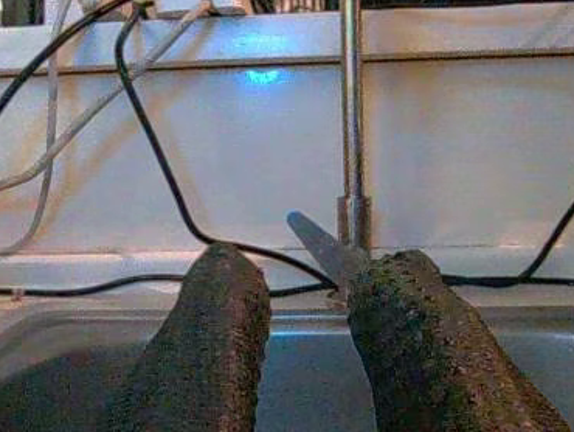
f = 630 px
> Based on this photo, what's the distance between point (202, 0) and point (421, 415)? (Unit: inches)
My estimate is 17.5 inches.
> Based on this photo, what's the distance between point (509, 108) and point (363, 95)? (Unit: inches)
My estimate is 4.7 inches.
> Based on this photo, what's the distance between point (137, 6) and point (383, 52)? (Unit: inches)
My estimate is 8.1 inches.
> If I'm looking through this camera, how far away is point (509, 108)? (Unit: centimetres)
Around 51.5 centimetres.
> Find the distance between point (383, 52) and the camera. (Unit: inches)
It's about 19.3 inches away.
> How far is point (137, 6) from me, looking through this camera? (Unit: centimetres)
About 51.4 centimetres.
